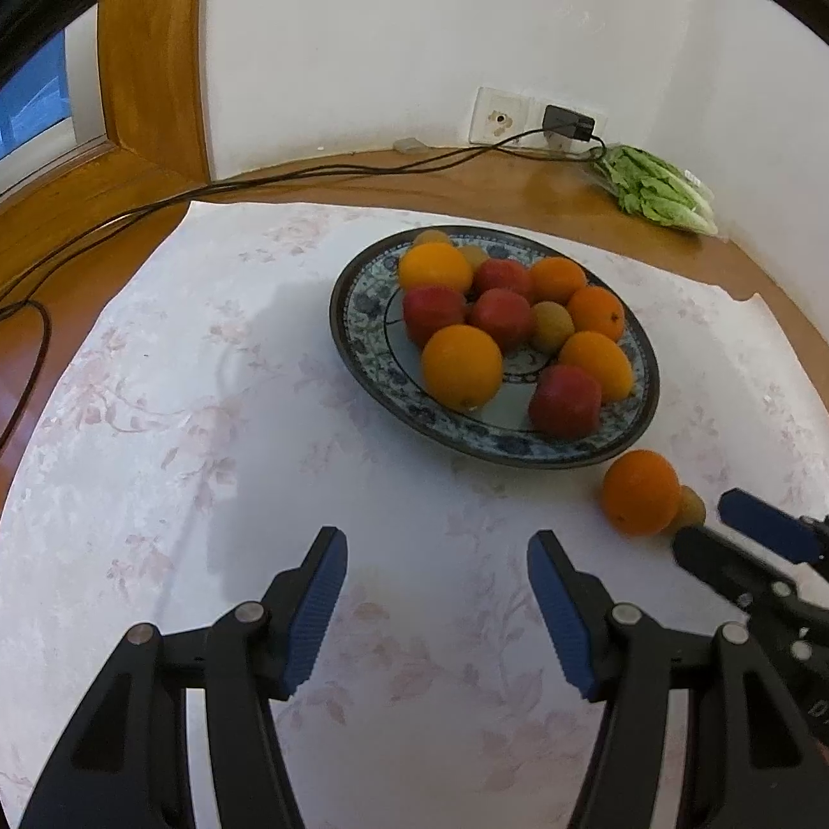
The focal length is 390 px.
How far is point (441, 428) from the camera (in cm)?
15.4
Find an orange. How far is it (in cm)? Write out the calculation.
Position in the image: (463, 366)
Edge pixels: (462, 324), (462, 410)
Apparent size = 410 - 324 = 86 px
Real size ≈ 3.5 cm
Depth = focal length * real size / apparent size = 390 * 3.5 / 86 = 15.9 cm
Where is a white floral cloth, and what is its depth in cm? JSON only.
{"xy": [208, 427], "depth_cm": 15.0}
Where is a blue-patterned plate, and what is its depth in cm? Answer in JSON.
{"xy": [367, 326], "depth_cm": 18.2}
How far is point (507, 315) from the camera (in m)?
0.168
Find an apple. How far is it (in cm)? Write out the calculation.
Position in the image: (565, 404)
Edge pixels: (562, 438), (568, 365)
Apparent size = sqrt((568 - 562)^2 + (438 - 365)^2) = 73 px
Real size ≈ 3.0 cm
Depth = focal length * real size / apparent size = 390 * 3.0 / 73 = 16.0 cm
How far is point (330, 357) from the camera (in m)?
0.180
